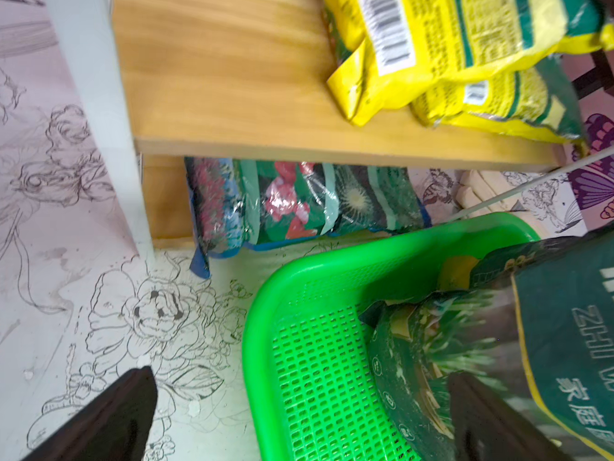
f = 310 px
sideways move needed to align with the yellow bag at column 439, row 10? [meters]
Right 0.065 meters.
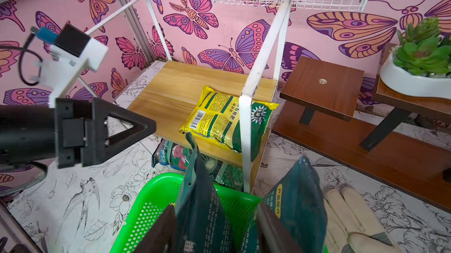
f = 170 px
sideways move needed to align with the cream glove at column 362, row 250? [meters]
Right 0.283 meters.
